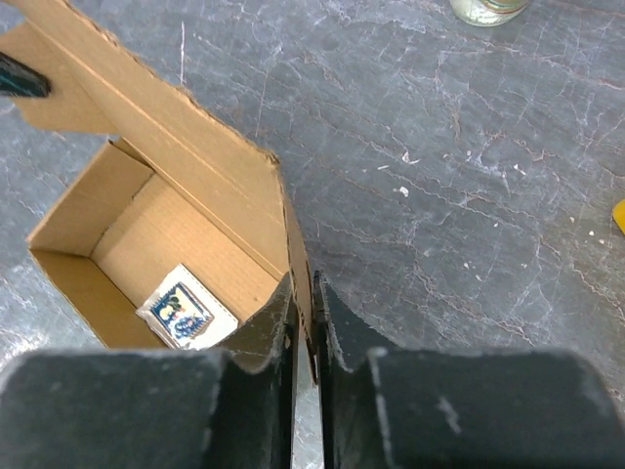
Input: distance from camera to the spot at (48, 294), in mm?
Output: 306 millimeters
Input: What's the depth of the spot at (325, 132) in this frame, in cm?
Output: 28.8 centimeters
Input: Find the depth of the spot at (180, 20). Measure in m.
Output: 0.346 meters
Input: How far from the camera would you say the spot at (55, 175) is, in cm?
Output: 33.4 centimeters
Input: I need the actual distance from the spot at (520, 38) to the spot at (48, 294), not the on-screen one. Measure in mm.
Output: 413 millimeters
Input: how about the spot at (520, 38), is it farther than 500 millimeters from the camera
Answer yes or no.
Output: no
